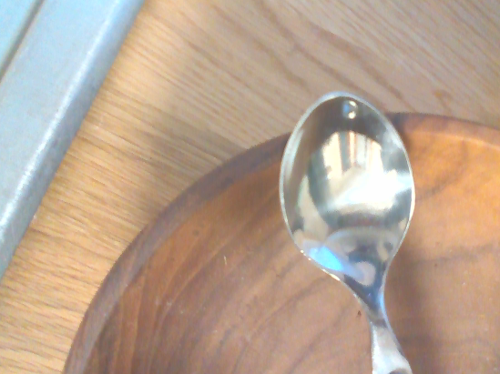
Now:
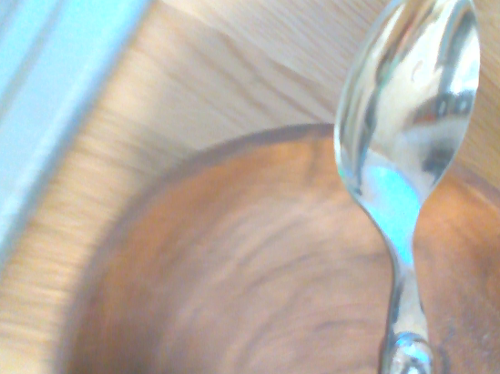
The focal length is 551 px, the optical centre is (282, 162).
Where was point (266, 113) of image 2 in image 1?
[307, 91]
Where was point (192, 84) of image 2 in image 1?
[217, 56]
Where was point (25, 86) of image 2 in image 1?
[13, 63]
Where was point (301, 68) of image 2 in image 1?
[348, 35]
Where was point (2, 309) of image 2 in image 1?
out of view
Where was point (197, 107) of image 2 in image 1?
[223, 85]
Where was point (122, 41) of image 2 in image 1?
[130, 3]
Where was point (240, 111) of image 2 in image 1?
[276, 89]
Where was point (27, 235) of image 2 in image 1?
[25, 244]
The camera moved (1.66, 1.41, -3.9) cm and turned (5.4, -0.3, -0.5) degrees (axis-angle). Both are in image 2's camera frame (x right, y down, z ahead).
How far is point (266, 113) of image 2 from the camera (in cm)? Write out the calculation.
Match in image 1: (307, 91)
Lens distortion: small
Without the rotation = (307, 91) rotated by (-5.4, 0.3, 0.5) degrees = (310, 144)
Disparity in x = 310 - 266 = 44 px
Pixels from centre = 310 - 282 = 28 px
Depth = (focal length × move right - pixels from centre × move ahead) / disparity = (551 × 1.66 - 28 × (-3.9)) / 44 = (914.66 - (-109.2)) / 44 = 1023.86 / 44 = 23.3 cm
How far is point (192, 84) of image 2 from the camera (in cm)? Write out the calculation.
Match in image 1: (217, 56)
Lens distortion: small
Without the rotation = (217, 56) rotated by (-5.4, 0.3, 0.5) degrees = (221, 109)
Disparity in x = 221 - 192 = 29 px
Pixels from centre = 221 - 282 = -61 px
Depth = (focal length × move right - pixels from centre × move ahead) / disparity = (551 × 1.66 - (-61) × (-3.9)) / 29 = (914.66 - 237.9) / 29 = 676.76 / 29 = 23.3 cm
